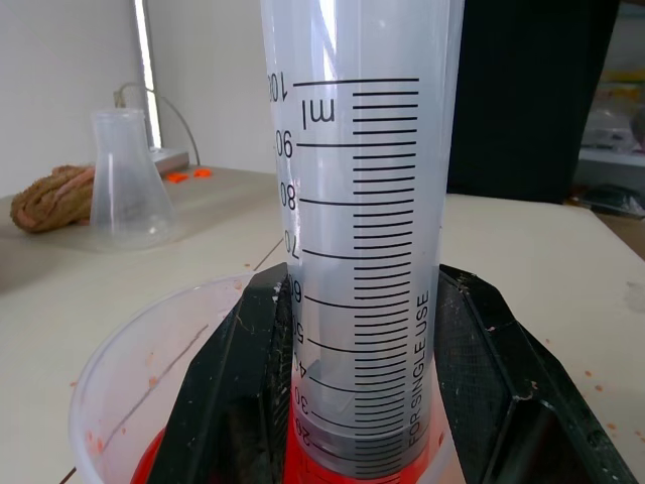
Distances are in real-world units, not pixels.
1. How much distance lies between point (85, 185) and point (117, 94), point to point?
Straight line: 0.28 m.
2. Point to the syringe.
(354, 252)
